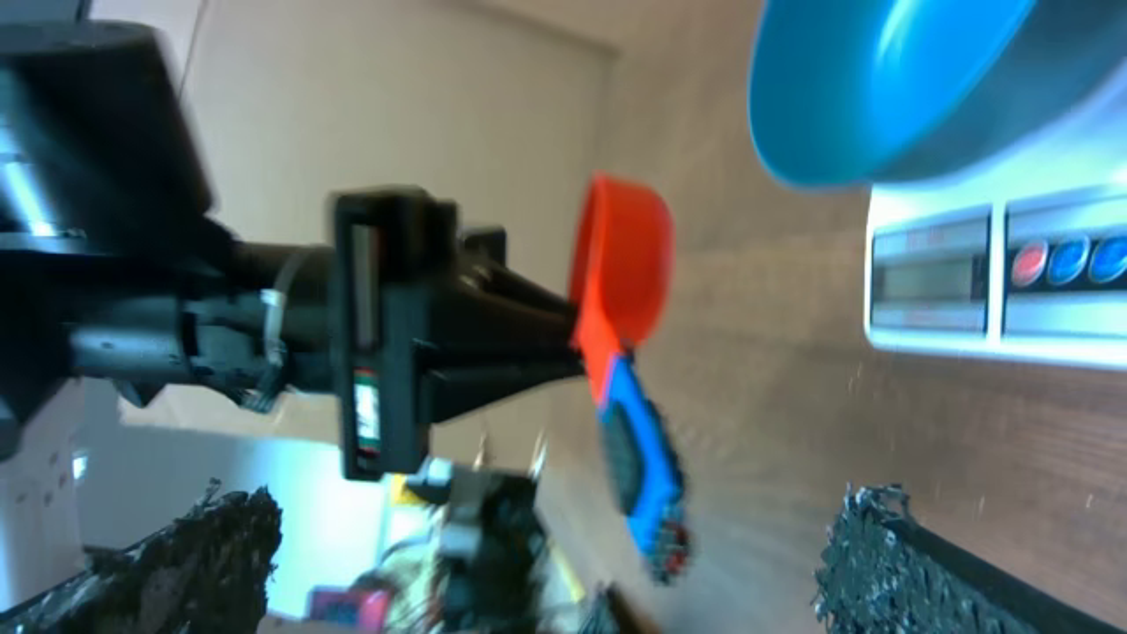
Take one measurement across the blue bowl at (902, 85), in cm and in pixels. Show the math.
Real size ≈ 14.1 cm
Edges: (751, 93), (1087, 93)
Size in pixels = 1087 − 751 = 336 px
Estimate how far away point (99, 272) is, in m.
0.191
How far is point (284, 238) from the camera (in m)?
0.898
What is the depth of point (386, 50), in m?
0.896
